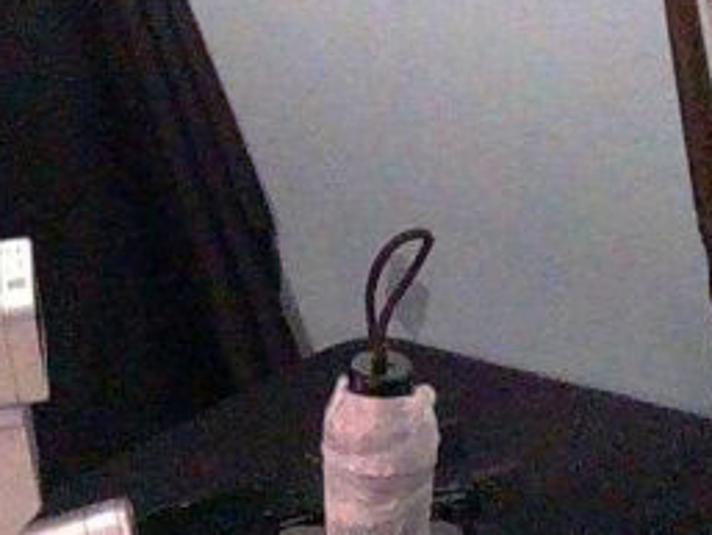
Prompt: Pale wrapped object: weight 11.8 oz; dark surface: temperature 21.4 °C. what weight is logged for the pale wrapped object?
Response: The pale wrapped object's logged weight is 11.8 oz.

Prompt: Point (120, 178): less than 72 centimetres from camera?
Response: no

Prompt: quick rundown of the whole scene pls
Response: A pale, wrapped handle-like object stands upright near the bottom middle, with a dark loop sticking up from it. Behind it are a dark surface and a plain light grey wall, with something black and draped on the left. Pale grey blocky parts show at the left edge and a brown strip runs down the right edge.

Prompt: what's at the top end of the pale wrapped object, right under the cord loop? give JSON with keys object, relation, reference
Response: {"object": "black cap", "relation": "on top of", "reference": "pale wrapped object"}

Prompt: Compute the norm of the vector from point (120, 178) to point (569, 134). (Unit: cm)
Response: 49.4 centimetres

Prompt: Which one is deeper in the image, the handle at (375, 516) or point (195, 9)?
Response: point (195, 9)

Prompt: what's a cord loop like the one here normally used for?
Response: It's normally used for hanging the item up or slipping around a wrist.

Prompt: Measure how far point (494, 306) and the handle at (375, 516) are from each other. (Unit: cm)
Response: 71.6 centimetres

